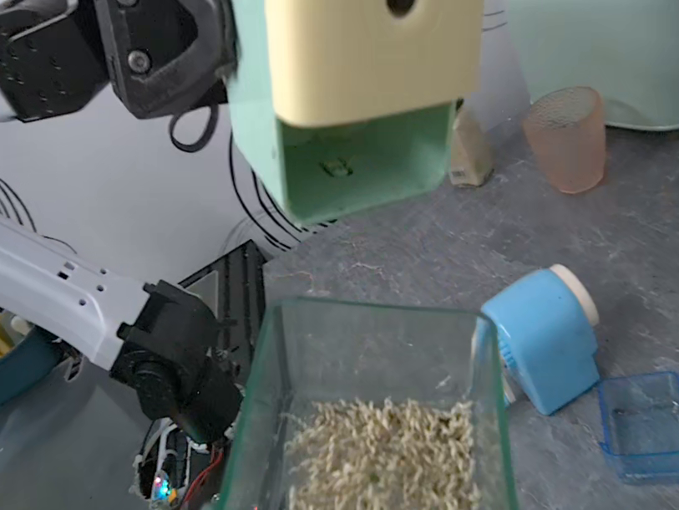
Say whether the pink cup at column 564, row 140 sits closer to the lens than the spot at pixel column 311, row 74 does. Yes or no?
no
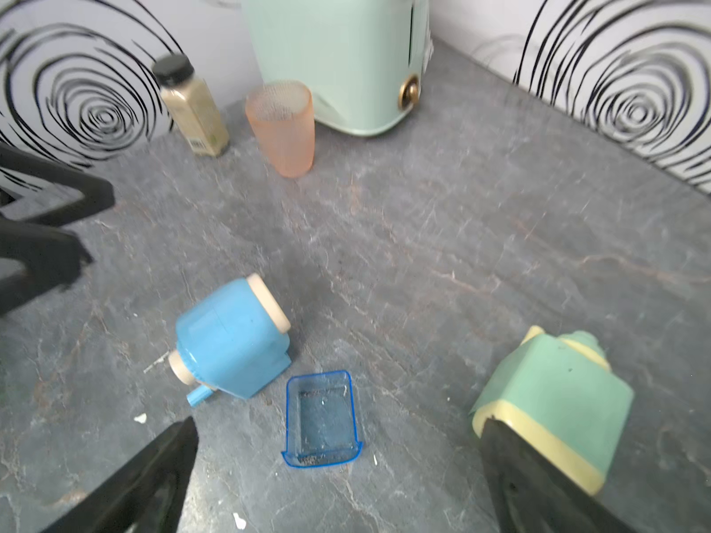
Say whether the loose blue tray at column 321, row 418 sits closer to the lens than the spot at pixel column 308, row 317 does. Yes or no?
yes
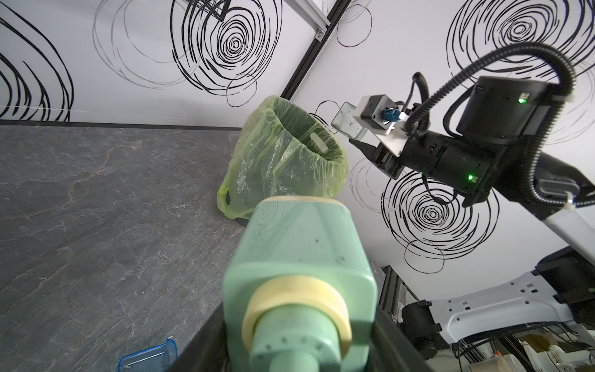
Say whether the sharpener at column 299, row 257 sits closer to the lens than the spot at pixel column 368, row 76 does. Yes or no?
yes
